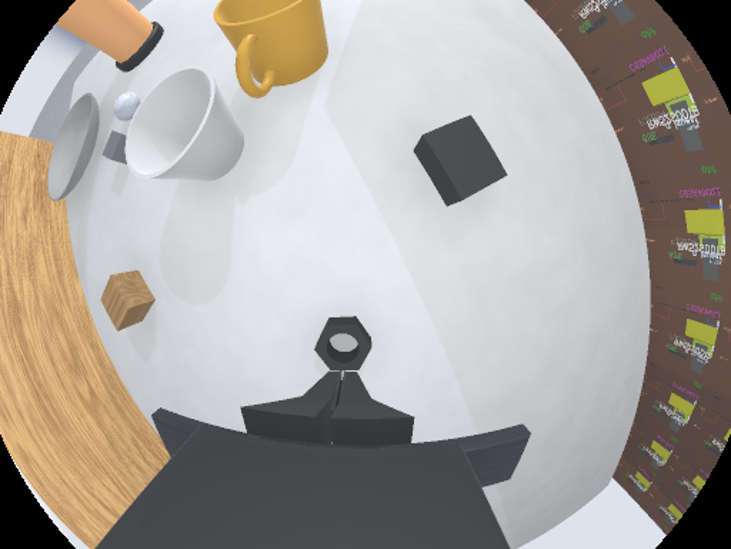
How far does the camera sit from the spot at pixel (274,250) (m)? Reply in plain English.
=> Looking through the camera, the spot at pixel (274,250) is about 0.191 m away.
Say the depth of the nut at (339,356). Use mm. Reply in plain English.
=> The range from the camera to the nut at (339,356) is 192 mm.
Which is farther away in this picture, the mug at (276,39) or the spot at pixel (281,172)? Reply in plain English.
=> In this photo, of the mug at (276,39) and the spot at pixel (281,172), the more distant one is the spot at pixel (281,172).
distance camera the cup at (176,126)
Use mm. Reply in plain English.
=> In this image, the depth of the cup at (176,126) is roughly 142 mm.
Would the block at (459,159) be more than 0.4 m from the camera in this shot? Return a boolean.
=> False
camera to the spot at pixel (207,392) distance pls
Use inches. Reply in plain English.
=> The spot at pixel (207,392) is at a depth of 8.2 in.
